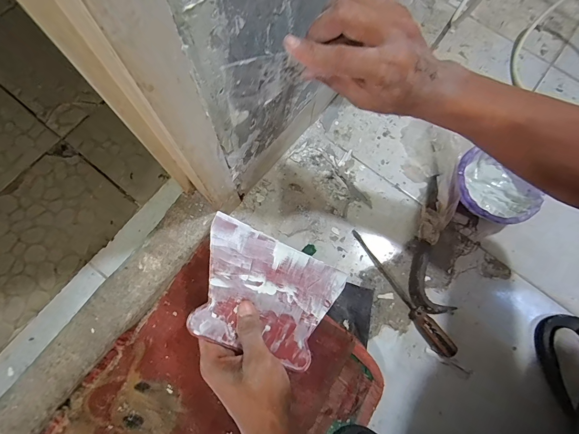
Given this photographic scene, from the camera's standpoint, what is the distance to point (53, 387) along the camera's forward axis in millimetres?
389

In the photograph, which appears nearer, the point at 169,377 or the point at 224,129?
the point at 224,129

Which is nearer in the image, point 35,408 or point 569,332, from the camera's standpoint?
point 35,408

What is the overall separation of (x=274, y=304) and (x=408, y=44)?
10.62 inches

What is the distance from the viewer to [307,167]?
52.8 cm

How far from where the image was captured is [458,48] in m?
0.602

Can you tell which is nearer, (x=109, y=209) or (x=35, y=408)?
(x=35, y=408)

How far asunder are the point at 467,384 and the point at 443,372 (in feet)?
0.121

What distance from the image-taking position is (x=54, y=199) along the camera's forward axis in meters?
0.526

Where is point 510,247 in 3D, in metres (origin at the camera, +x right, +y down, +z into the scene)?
(0.357, 0.050, 0.502)

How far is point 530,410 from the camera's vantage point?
0.426 metres

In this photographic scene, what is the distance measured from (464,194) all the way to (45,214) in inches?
26.42

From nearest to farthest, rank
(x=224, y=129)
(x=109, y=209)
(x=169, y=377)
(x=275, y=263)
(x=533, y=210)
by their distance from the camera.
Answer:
1. (x=224, y=129)
2. (x=275, y=263)
3. (x=169, y=377)
4. (x=533, y=210)
5. (x=109, y=209)

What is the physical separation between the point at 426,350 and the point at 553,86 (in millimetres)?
552

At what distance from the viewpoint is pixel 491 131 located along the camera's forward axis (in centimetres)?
29.1

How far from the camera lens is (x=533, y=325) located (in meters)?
0.467

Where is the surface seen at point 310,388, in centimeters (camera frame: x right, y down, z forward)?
(2.8, 23.2, 42.1)

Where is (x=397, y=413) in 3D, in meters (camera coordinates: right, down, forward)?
(0.150, 0.273, 0.432)

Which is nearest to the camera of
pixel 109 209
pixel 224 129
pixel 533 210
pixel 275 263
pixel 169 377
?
pixel 224 129

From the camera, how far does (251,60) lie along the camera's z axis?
0.237 m

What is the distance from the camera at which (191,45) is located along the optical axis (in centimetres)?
20.3

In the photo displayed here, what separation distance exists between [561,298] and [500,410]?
0.651 ft

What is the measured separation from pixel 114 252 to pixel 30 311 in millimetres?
154
